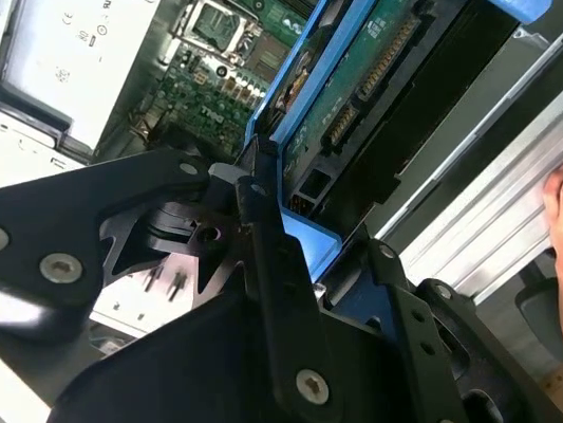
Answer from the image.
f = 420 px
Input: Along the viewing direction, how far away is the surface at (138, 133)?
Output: Somewhere near 40.0 cm.
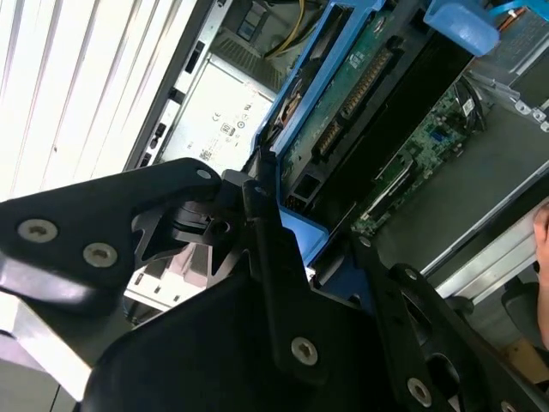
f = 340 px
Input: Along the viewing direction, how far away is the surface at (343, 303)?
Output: Somewhere near 9.1 cm.
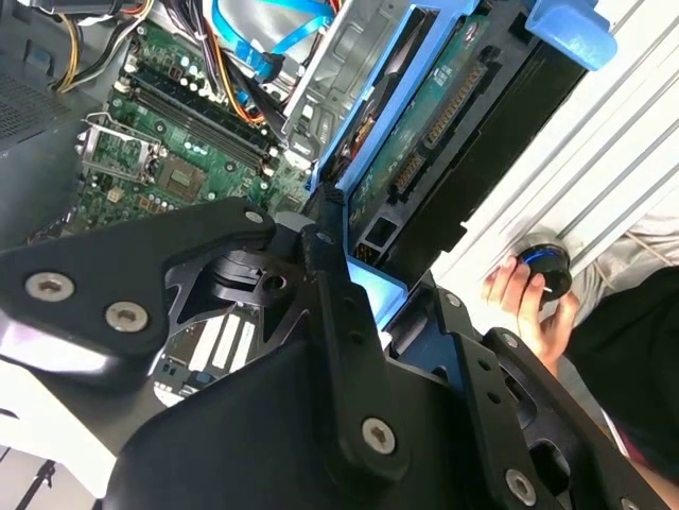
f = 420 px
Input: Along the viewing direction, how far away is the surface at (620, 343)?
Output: Somewhere near 73.7 cm.
